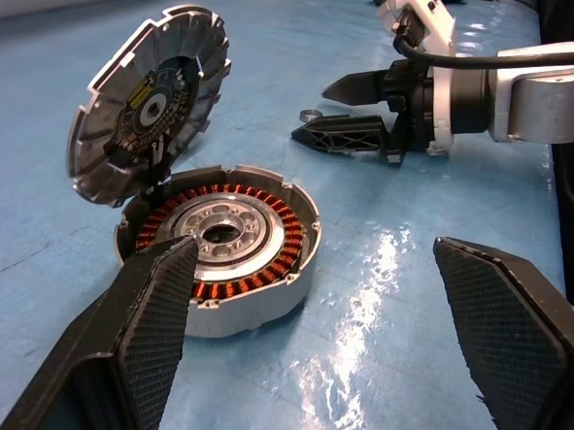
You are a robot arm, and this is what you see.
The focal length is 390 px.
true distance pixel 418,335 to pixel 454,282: 8.3 cm
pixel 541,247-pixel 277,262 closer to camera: Pixel 277,262
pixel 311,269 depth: 16.4 cm
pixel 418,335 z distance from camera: 17.0 cm
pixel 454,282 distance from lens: 9.7 cm
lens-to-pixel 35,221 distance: 21.0 cm
